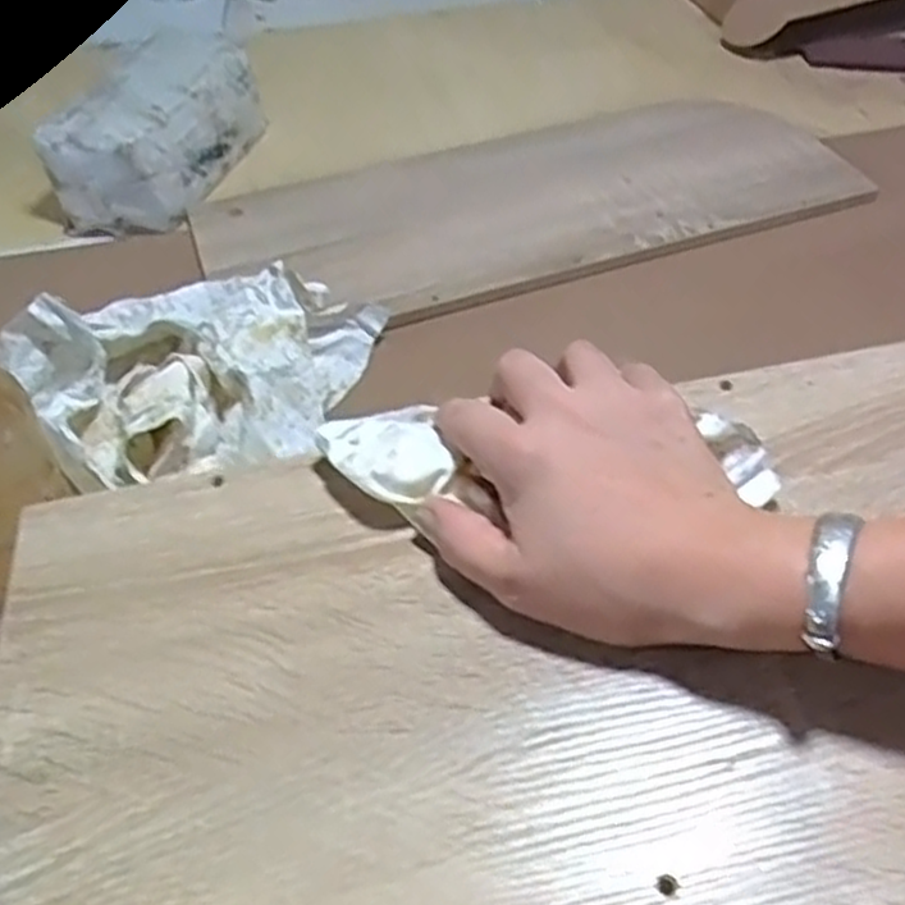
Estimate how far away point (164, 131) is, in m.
0.84
